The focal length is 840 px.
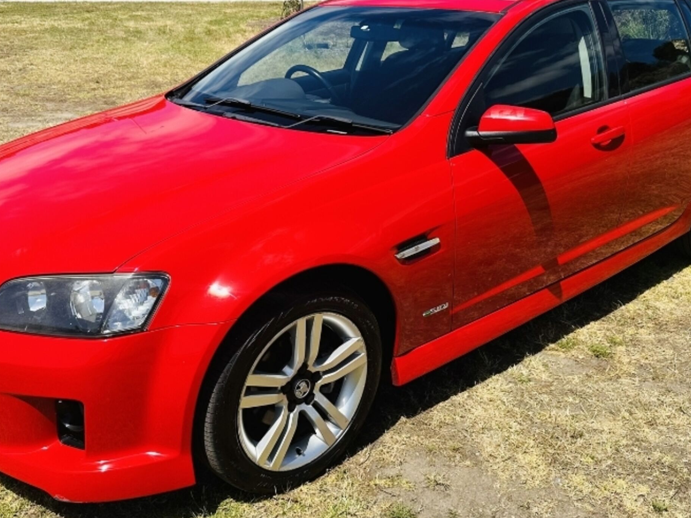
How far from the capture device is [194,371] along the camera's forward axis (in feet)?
8.20

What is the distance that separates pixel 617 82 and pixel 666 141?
45 cm

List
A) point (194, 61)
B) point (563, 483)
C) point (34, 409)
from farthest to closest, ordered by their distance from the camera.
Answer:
point (194, 61), point (563, 483), point (34, 409)

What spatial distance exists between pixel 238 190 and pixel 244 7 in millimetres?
21092

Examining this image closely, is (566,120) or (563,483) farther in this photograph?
(566,120)

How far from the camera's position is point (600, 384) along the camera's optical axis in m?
3.71

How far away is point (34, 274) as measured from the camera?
2518 mm

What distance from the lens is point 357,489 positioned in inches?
118

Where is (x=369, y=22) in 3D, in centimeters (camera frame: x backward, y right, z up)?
(-390, 11, 111)

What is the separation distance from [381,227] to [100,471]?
1.18m

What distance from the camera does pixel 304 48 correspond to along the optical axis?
159 inches

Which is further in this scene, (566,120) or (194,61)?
(194,61)

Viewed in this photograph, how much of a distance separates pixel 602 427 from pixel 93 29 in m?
16.2

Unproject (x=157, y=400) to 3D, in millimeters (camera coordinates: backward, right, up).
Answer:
(-2503, -553, -416)

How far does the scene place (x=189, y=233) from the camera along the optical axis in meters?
2.56

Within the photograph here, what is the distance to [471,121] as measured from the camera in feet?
10.6

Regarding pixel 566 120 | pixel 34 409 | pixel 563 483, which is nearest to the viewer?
pixel 34 409

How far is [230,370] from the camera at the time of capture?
2.57 metres

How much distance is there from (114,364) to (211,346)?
278 mm

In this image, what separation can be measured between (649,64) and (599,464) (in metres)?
2.05

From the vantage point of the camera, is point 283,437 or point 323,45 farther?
point 323,45

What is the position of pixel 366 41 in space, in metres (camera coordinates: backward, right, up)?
(-3.79, 0.09, 0.99)

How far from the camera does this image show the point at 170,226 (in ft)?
8.50
